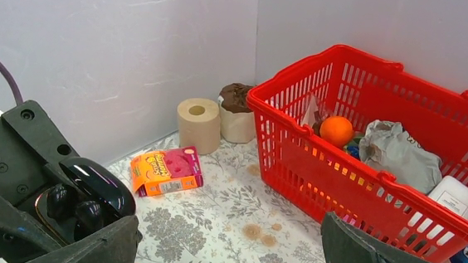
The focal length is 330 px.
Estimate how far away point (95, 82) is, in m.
0.734
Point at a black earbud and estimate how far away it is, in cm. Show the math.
Pixel: (63, 197)
Opposite edges: (54, 218), (67, 185)
Size in pixels = √((67 − 54)² + (218 − 185)²) = 35 px
Actual size ≈ 1.8 cm
Depth = focal length × actual size ÷ size in pixels = 330 × 1.8 ÷ 35 = 17.0 cm
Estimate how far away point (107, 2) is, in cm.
65.4
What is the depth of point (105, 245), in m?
0.111
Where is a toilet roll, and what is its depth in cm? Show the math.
Pixel: (197, 114)
Opposite edges: (197, 98), (200, 153)
Size in pixels = √((200 − 197)² + (153 − 98)²) = 55 px
Actual size ≈ 13.9 cm
Depth = focal length × actual size ÷ size in pixels = 330 × 13.9 ÷ 55 = 83.4 cm
